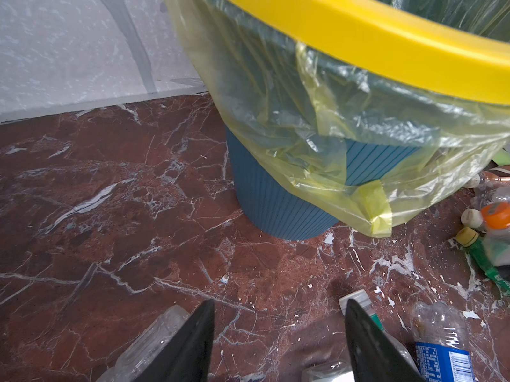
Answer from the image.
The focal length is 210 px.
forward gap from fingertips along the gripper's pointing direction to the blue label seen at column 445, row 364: 7.5 centimetres
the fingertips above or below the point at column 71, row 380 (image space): Above
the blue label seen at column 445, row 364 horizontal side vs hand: Right
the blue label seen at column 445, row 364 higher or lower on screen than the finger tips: Lower
